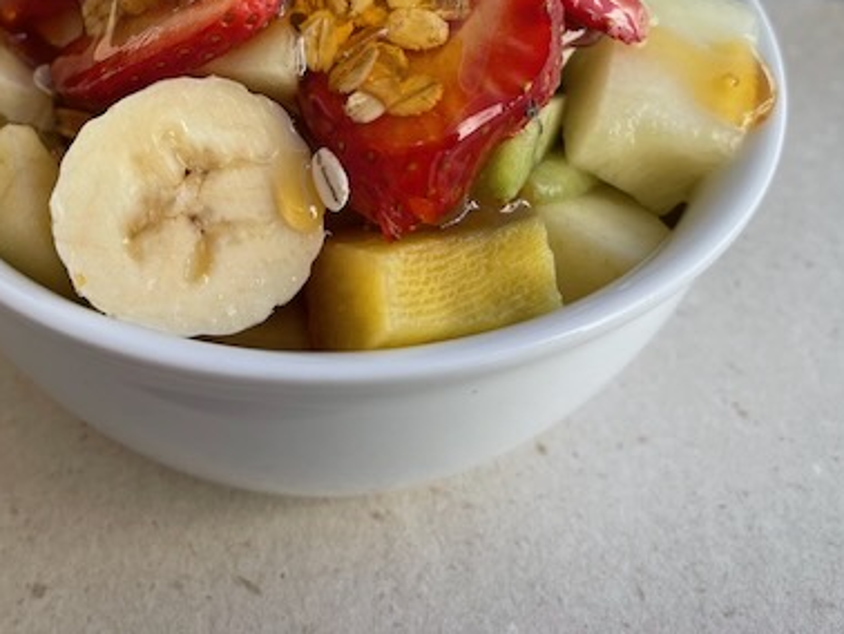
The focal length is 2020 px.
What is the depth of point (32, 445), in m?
0.315
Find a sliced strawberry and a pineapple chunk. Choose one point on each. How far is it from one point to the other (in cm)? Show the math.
Sliced strawberry: at (470, 106), depth ≈ 27.7 cm
Pineapple chunk: at (429, 284), depth ≈ 27.4 cm
Offset across the image ≈ 2.5 cm
Depth offset = 27.7 - 27.4 = 0.3 cm
Distance = sqrt(offset across the image^2 + depth offset^2) = sqrt(2.5^2 + 0.3^2) = 2.5 cm
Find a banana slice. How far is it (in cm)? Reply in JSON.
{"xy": [188, 208], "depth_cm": 28.3}
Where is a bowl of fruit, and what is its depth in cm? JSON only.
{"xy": [322, 128], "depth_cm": 28.3}
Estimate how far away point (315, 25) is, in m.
0.285
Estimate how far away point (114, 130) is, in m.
0.280
